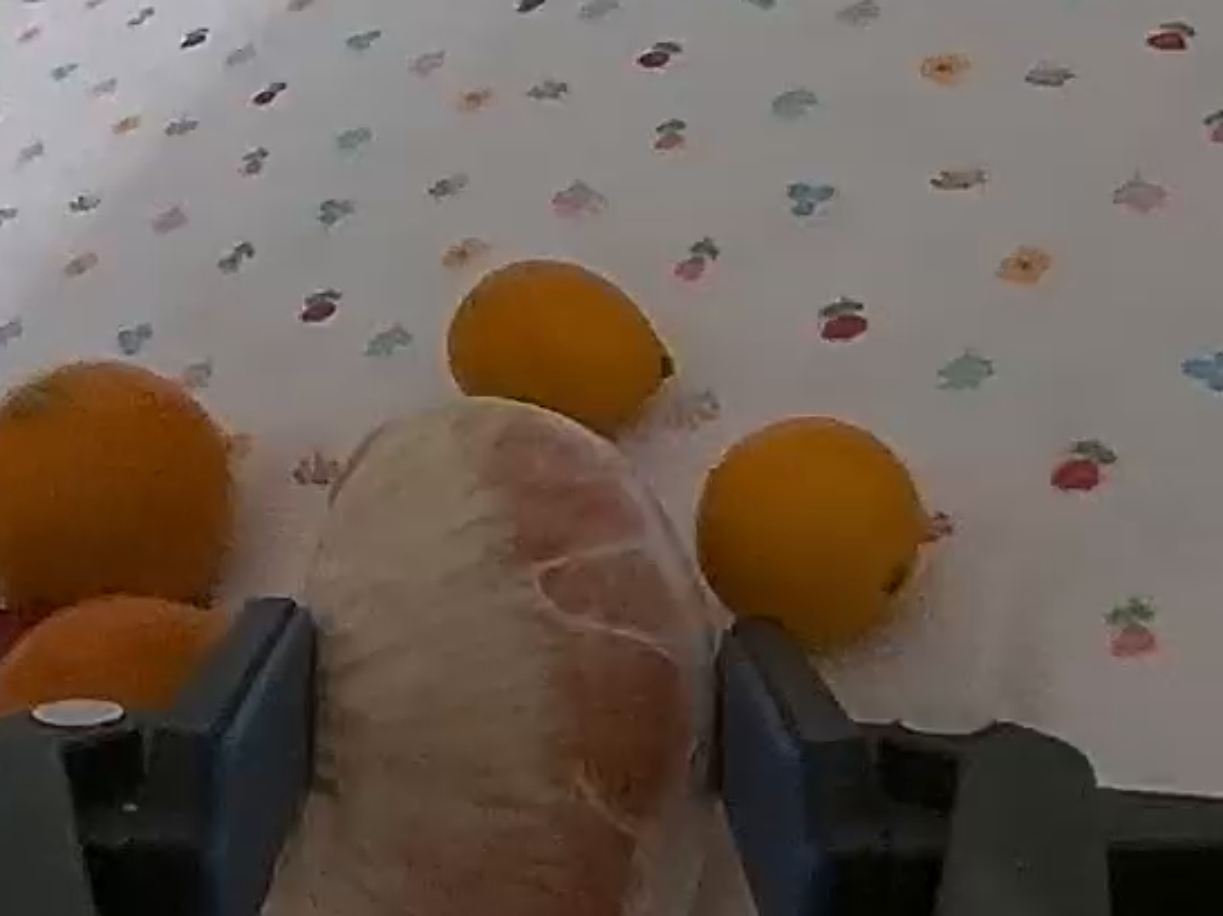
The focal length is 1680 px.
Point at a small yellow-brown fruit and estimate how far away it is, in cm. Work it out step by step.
Position in the image: (807, 509)
Endpoints: (708, 477), (909, 575)
Size in the image = √((909 − 708)² + (575 − 477)²) = 224 px
Actual size ≈ 2.5 cm
Depth = focal length × actual size ÷ size in the image = 1680 × 2.5 ÷ 224 = 18.8 cm
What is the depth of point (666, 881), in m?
0.12
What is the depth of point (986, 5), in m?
0.27
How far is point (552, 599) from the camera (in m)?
0.13
